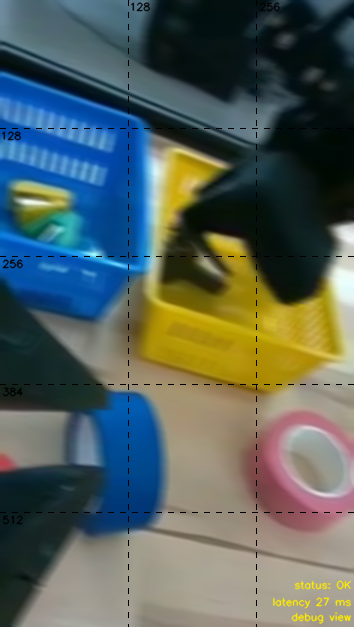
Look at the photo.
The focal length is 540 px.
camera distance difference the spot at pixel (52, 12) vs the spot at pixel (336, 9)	98 inches
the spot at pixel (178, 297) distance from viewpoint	14 inches
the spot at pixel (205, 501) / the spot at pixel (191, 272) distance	6 inches
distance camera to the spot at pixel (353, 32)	10 inches
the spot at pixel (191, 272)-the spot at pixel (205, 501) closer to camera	the spot at pixel (205, 501)
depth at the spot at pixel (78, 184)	15 inches
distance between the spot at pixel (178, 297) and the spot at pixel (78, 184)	4 inches
